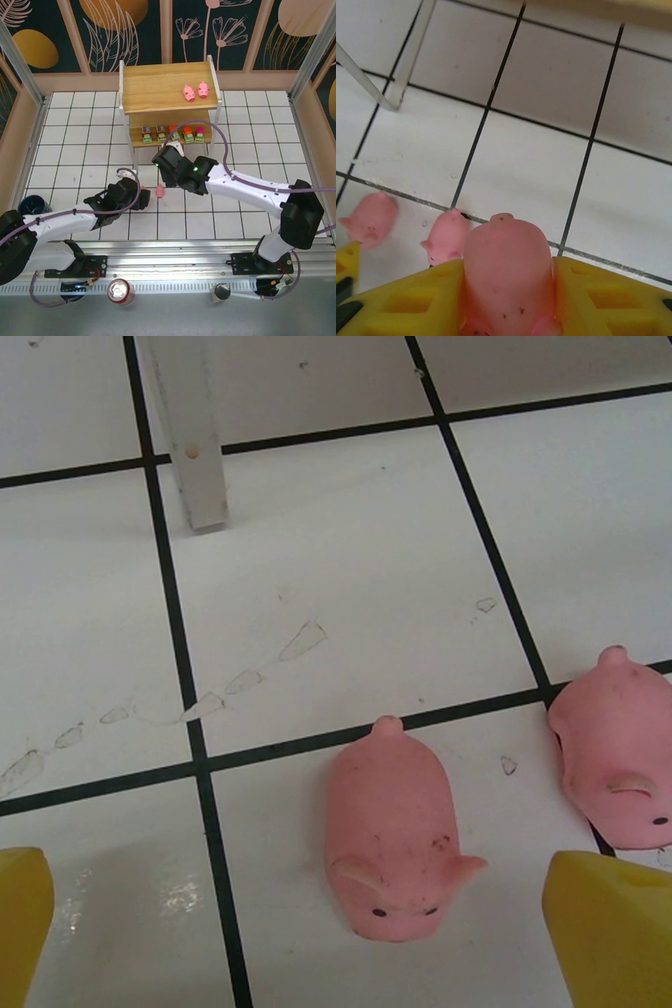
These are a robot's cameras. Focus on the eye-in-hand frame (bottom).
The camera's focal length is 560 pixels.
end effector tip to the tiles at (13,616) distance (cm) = 12
